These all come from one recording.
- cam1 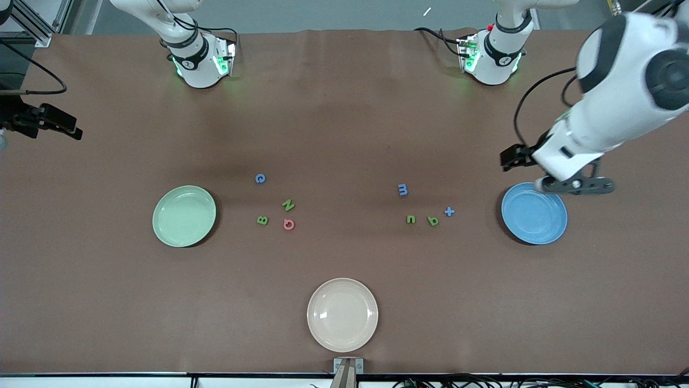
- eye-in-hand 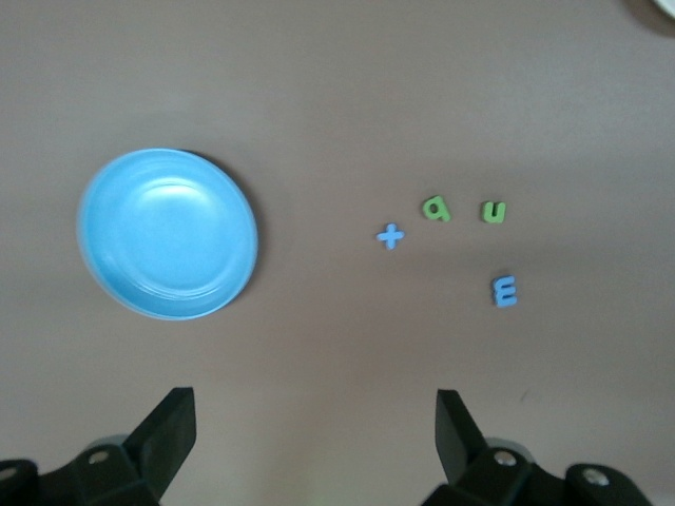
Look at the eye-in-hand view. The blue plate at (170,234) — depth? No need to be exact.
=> 48 cm
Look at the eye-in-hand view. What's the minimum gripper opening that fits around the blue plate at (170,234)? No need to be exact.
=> 20 cm
